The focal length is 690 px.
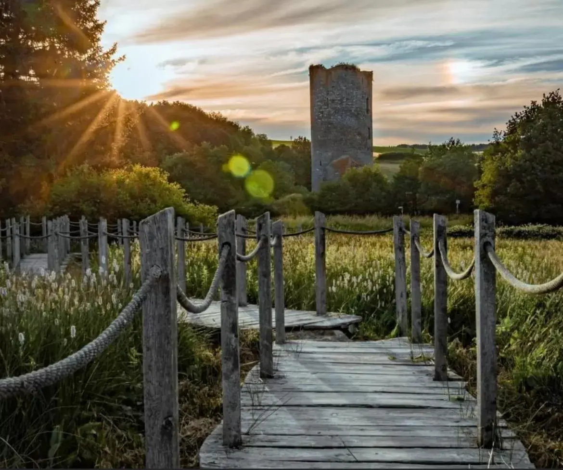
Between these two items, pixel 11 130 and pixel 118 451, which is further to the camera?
pixel 11 130

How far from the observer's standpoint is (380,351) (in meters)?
6.76

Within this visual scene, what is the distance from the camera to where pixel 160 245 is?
2.83 meters

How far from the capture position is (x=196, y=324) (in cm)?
761

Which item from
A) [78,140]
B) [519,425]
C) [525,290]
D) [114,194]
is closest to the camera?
[525,290]

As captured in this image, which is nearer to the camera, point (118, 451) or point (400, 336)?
point (118, 451)

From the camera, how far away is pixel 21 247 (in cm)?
2184

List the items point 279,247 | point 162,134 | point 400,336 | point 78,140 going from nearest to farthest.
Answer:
point 279,247 < point 400,336 < point 78,140 < point 162,134

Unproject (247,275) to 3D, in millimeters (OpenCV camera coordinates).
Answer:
(-514, 611, 10367)

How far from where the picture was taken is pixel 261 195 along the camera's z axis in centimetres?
4678

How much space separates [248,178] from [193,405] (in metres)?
43.0

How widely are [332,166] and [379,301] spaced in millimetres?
40485

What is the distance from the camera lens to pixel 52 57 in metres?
28.9

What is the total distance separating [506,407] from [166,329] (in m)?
3.33

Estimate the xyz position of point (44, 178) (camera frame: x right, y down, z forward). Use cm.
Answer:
(-929, -220, 2716)

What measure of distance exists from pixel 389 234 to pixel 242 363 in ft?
67.0

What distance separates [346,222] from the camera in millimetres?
33531

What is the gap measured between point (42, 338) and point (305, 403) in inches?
74.4

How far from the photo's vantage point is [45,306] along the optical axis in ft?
17.8

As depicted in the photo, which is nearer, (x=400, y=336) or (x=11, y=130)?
(x=400, y=336)

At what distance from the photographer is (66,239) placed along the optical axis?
18.6 meters

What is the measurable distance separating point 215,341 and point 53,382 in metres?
5.22

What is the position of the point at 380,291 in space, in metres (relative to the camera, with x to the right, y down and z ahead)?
(1.27, 0.73, 8.94)
